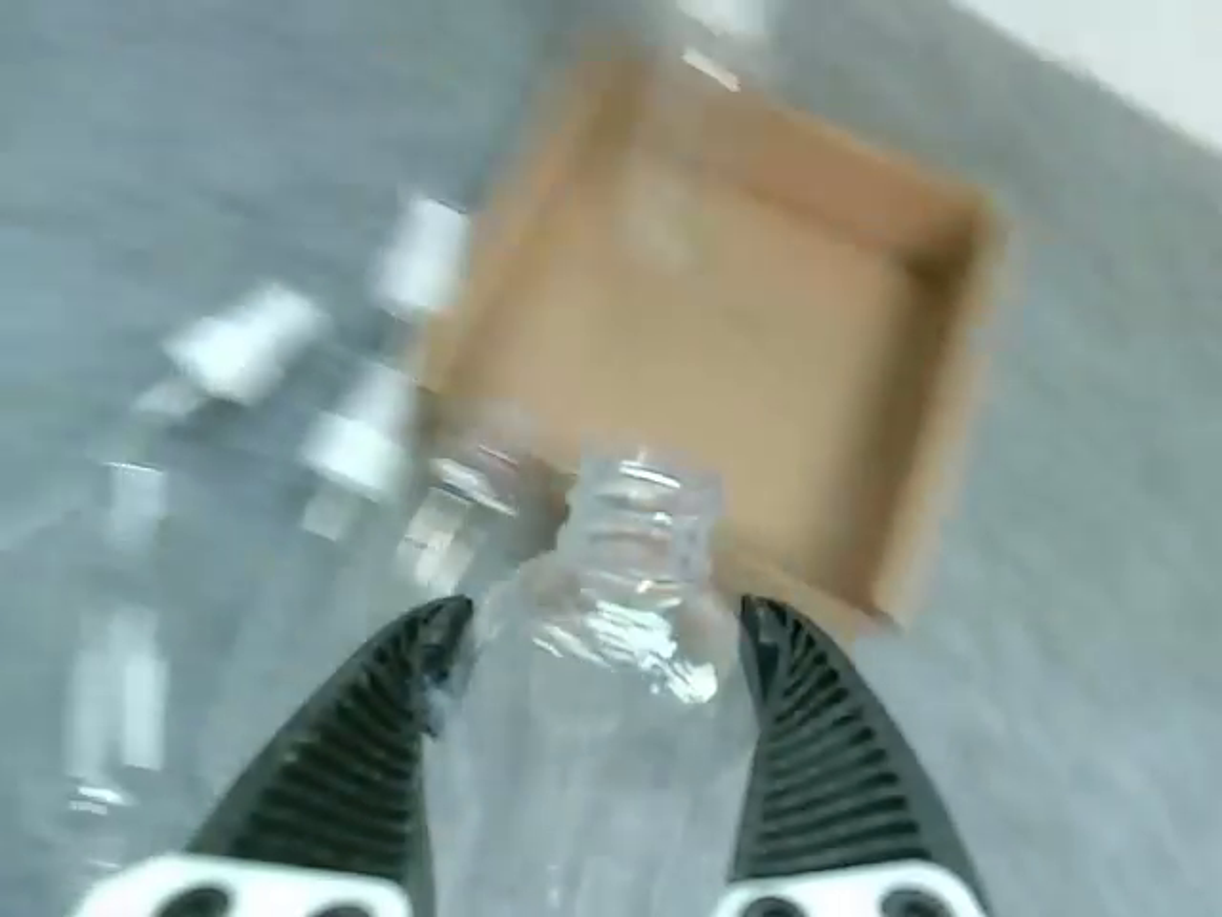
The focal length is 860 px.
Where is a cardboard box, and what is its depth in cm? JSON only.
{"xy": [804, 362], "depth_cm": 30.7}
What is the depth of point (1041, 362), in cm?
32.4
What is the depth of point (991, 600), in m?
0.29
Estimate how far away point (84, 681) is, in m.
0.24
